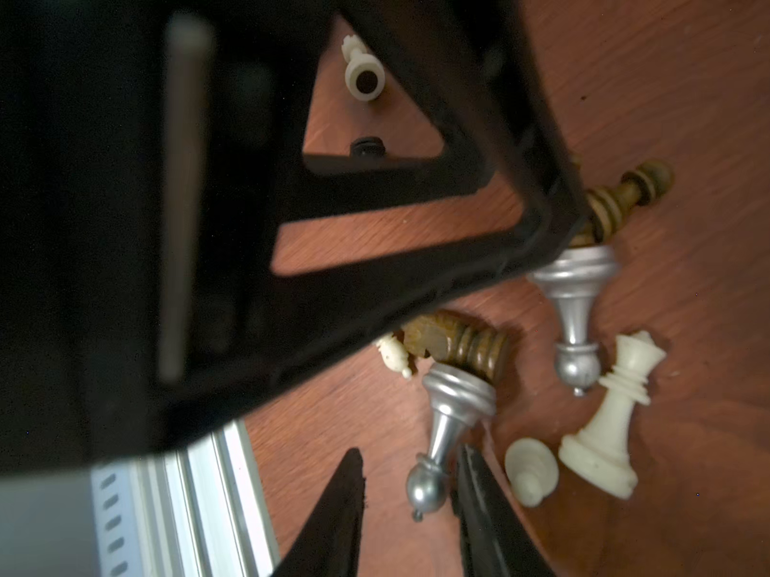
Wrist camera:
### Is the white pawn at (533, 469) located on the left relative to the gripper in this image?
No.

### In the photo, does the white queen at (612, 425) appear to the left of the hand?
No.

### Before grasping, in my camera's picture, do I need to go up or down to point straight at the white queen at (612, 425)?
Up.

